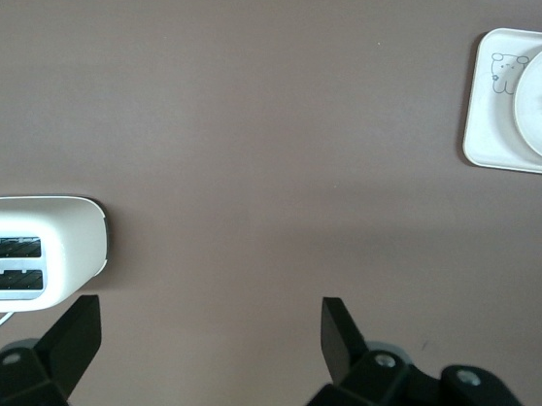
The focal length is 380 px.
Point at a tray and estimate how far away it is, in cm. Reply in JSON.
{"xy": [495, 144], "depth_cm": 60.6}
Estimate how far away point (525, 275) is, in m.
0.62
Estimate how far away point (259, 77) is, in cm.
60.8
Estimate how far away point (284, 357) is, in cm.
63.4
